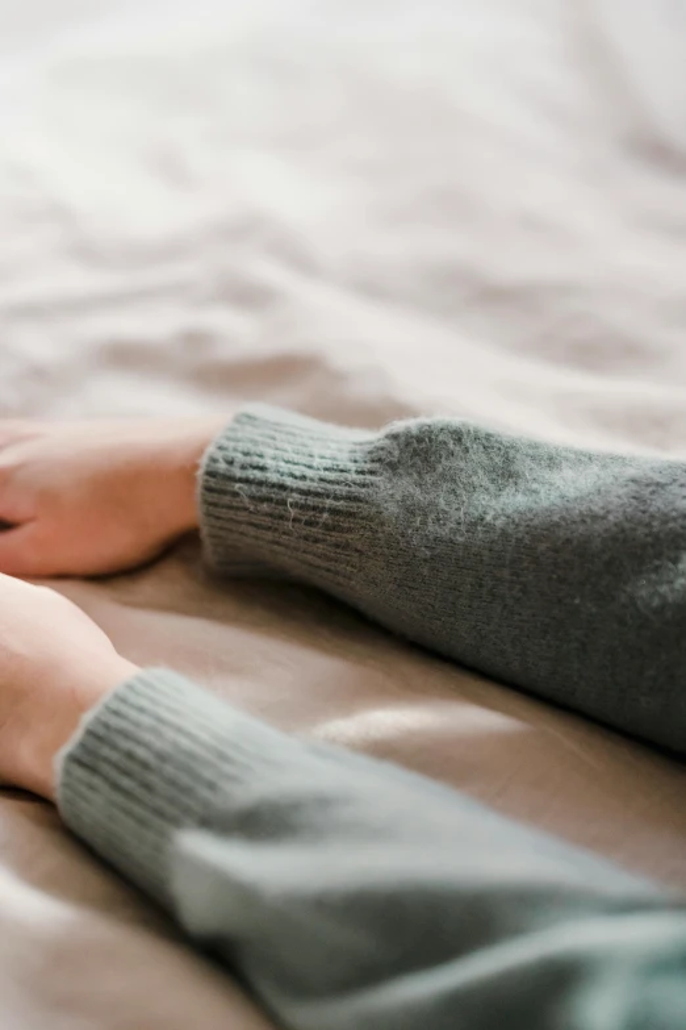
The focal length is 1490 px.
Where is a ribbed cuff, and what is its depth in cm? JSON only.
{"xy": [157, 772], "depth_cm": 55.4}
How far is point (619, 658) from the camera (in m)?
0.591
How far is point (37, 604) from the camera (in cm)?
67.3
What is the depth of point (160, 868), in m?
0.538
